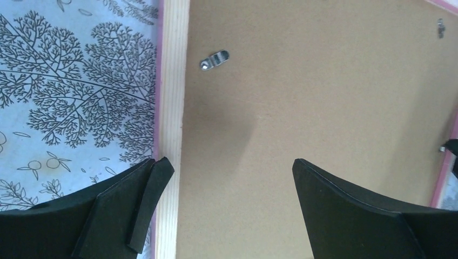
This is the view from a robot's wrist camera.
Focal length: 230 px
The fingertips would draw level with the small metal clip at [212, 61] after a forward move of 6.7 centimeters.
